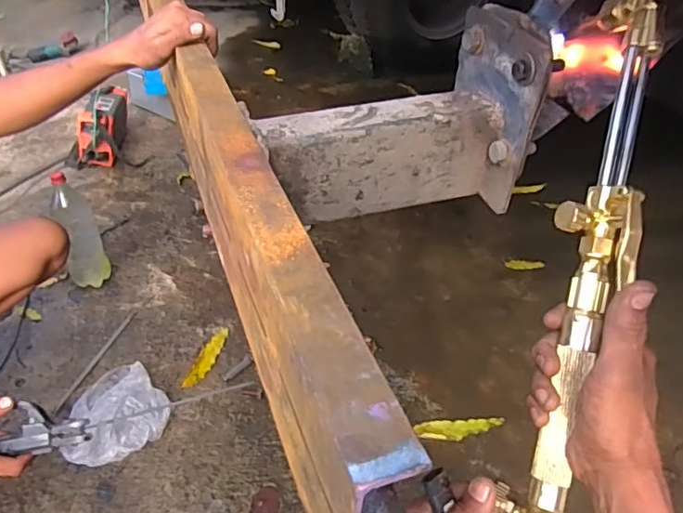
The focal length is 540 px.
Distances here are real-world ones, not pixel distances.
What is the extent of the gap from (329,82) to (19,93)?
1.868 meters

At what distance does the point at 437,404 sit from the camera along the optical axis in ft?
3.697

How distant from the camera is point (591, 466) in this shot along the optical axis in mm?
384

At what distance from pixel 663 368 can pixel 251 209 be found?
1.215m

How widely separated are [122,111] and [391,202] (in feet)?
5.054

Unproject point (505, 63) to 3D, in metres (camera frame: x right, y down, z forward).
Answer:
(0.146, -0.173, 0.497)

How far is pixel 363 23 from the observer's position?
2269mm

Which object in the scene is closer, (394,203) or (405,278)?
(394,203)

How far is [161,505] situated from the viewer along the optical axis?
0.883m

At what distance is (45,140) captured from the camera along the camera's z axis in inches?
70.03

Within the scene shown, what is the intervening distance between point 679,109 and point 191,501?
2119 mm

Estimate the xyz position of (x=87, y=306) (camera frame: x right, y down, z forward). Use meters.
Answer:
(-0.597, 0.117, 1.225)

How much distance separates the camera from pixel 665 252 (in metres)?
1.587

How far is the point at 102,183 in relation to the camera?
1611 mm

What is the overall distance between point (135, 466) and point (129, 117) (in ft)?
4.338

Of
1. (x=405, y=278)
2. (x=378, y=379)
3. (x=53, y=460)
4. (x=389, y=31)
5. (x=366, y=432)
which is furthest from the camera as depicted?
(x=389, y=31)

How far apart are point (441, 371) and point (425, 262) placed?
38.0 cm

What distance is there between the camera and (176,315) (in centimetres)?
123.5

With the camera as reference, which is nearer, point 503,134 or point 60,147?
point 503,134

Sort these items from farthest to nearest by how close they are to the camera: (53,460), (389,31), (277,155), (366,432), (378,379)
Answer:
(389,31)
(53,460)
(277,155)
(378,379)
(366,432)

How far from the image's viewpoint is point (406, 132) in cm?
49.3

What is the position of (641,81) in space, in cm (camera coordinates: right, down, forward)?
(22.6, -13.3, 42.8)

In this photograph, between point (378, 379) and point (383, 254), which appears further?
point (383, 254)
